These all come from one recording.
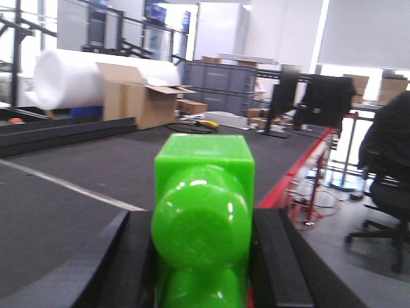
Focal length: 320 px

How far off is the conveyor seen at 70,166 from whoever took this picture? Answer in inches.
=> 43.2 in
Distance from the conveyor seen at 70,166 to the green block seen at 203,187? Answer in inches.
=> 43.3 in
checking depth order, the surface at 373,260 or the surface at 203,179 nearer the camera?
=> The surface at 203,179
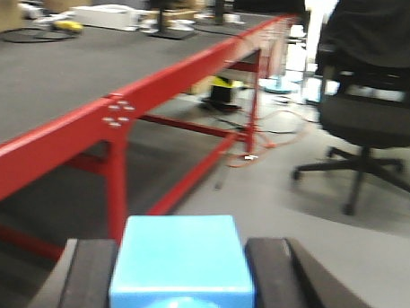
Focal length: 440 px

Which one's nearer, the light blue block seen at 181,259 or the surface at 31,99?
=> The light blue block seen at 181,259
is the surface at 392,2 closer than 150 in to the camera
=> Yes
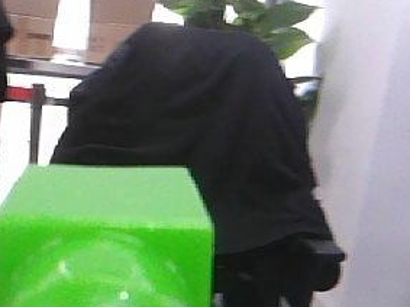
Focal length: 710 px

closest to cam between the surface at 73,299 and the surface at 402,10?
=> The surface at 73,299
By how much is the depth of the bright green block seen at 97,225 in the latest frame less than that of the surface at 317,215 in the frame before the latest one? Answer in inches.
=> 79.2 in
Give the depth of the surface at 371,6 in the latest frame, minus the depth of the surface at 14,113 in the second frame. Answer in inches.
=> 61.6 in
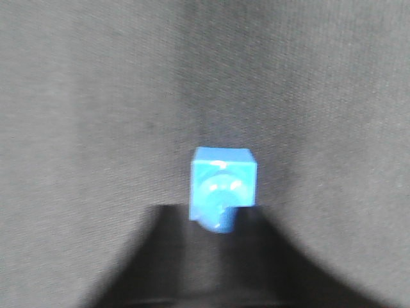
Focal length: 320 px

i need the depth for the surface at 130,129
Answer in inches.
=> 7.6 in
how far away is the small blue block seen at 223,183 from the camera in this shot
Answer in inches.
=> 6.2 in
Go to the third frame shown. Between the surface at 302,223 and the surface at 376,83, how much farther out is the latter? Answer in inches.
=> 27.4 in
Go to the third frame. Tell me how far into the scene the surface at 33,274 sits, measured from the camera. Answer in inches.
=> 3.5 in
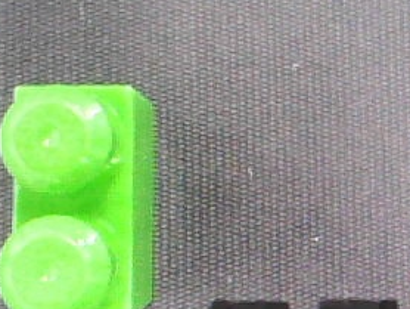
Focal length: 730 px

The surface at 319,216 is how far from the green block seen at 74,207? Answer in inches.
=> 3.0 in
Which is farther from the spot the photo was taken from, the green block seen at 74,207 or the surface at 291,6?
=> The surface at 291,6
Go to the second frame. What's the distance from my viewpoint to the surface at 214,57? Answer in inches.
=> 63.6 in
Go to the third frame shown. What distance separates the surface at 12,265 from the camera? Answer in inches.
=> 3.8 in
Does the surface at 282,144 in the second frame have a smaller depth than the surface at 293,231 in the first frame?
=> No
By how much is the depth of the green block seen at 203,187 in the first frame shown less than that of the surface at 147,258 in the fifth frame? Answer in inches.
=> 4.9 in
